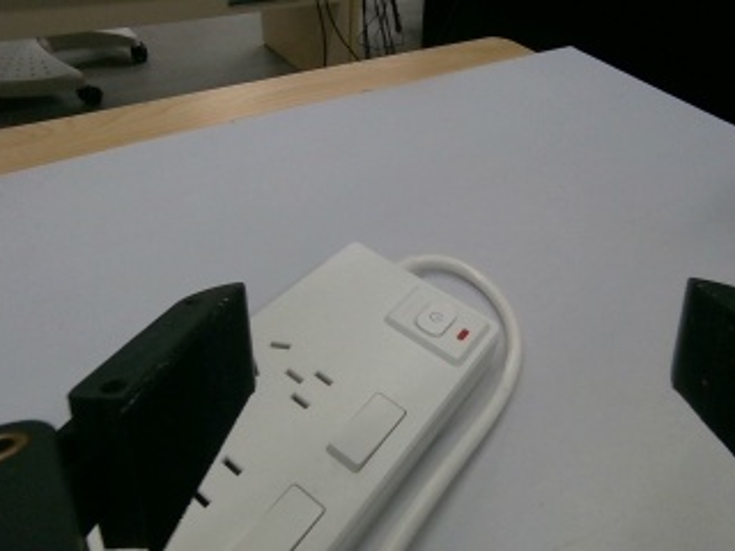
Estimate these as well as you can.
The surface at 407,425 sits 0.178 m from the camera.
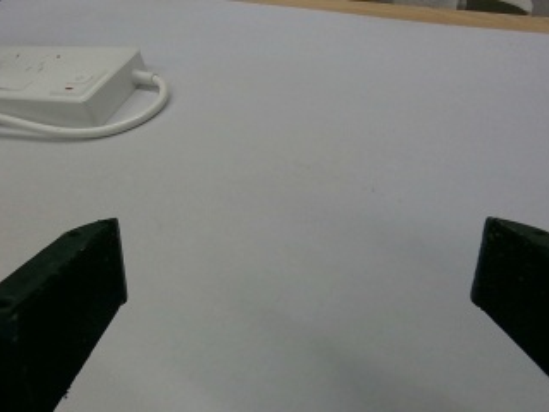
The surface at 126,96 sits 0.294 m from the camera.
